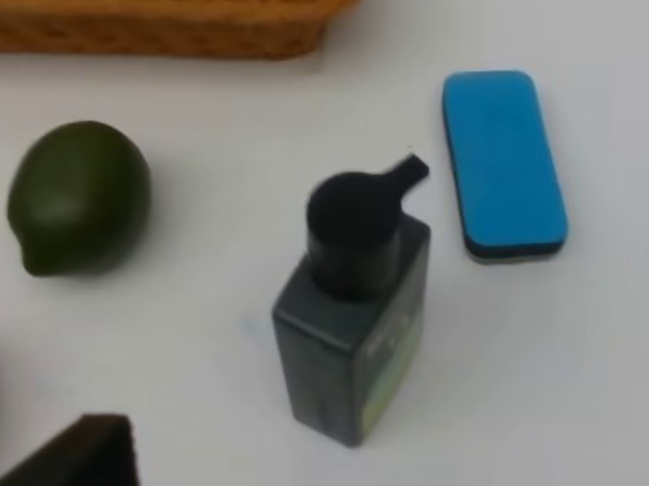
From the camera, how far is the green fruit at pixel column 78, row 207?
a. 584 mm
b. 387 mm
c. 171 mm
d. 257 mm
b.
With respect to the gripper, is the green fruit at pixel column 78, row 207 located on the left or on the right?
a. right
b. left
b.
